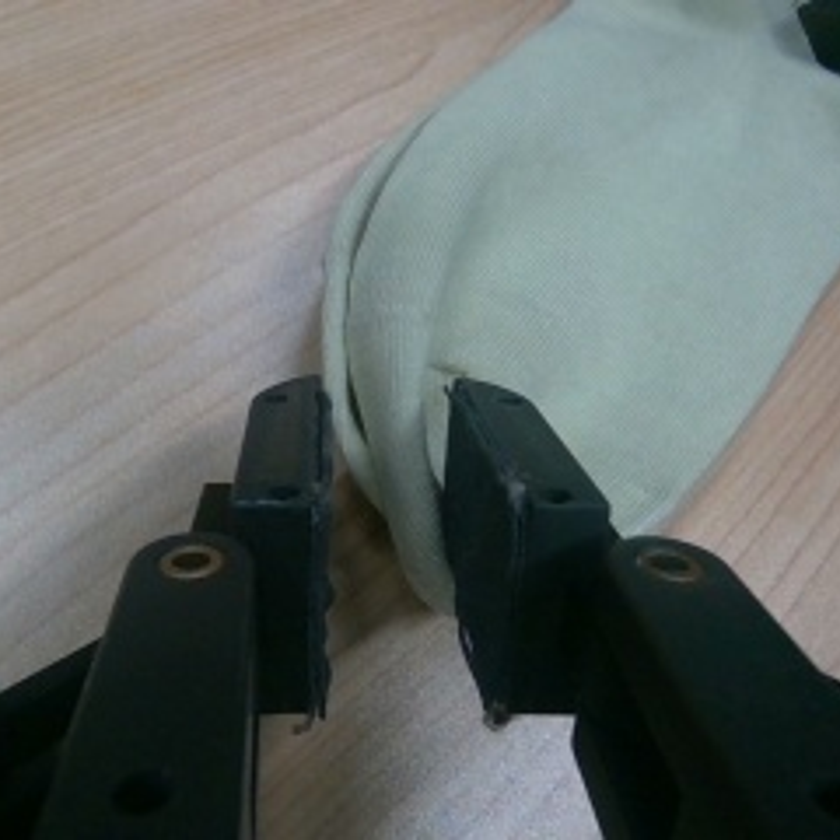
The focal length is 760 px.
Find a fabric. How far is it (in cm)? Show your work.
Location: (600, 229)
Opposite edges: (441, 110), (769, 384)
Apparent size = sqrt((769 - 441)^2 + (384 - 110)^2) = 427 px
Physical size ≈ 7.1 cm
Distance from the camera = focal length * physical size / apparent size = 760 * 7.1 / 427 = 12.6 cm
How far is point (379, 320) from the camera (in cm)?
10.0
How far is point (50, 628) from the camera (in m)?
0.11
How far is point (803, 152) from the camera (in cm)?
15.4
